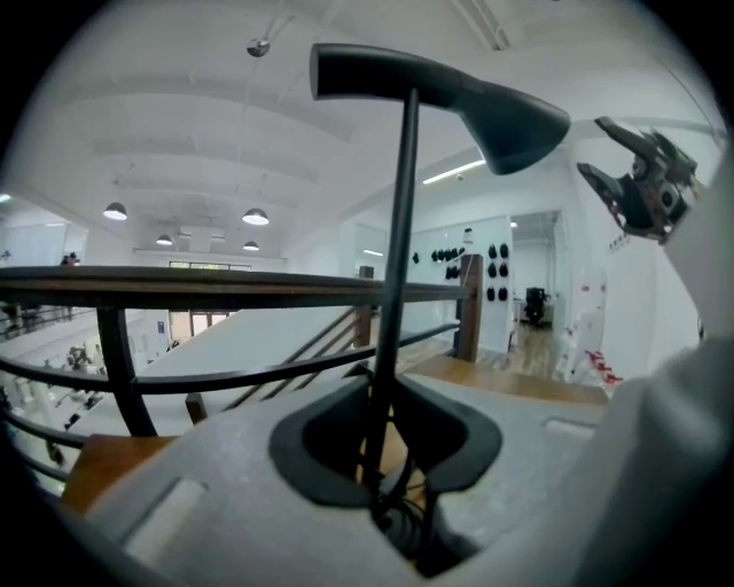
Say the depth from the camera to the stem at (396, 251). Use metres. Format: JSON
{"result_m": 0.09}

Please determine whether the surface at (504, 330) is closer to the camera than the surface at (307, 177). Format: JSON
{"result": true}

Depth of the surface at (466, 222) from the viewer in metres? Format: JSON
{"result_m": 3.14}

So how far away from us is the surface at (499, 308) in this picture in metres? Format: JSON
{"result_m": 2.70}

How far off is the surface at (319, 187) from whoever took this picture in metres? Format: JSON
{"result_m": 3.62}

